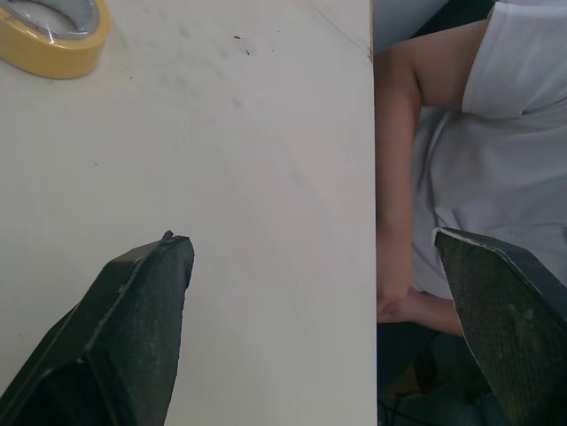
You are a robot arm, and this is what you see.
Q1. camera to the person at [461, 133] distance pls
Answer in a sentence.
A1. The camera sees the person at [461, 133] at a depth of 504 mm.

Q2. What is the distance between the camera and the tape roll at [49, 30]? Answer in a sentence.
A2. From the viewpoint of this photo, the tape roll at [49, 30] is 141 mm away.

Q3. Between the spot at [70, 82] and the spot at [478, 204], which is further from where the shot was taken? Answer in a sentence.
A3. Given the spot at [478, 204] and the spot at [70, 82], the farther one from the lens is the spot at [478, 204].

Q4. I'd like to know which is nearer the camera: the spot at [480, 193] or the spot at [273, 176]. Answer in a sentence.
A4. In the depth comparison of the spot at [480, 193] and the spot at [273, 176], the closer one is the spot at [273, 176].

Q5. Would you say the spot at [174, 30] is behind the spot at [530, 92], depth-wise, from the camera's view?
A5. no

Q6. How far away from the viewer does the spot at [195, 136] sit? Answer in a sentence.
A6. The camera's distance to the spot at [195, 136] comes out to 184 mm.

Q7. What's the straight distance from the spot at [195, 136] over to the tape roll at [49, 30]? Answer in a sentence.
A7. A straight line from the spot at [195, 136] to the tape roll at [49, 30] would be 74 mm long.

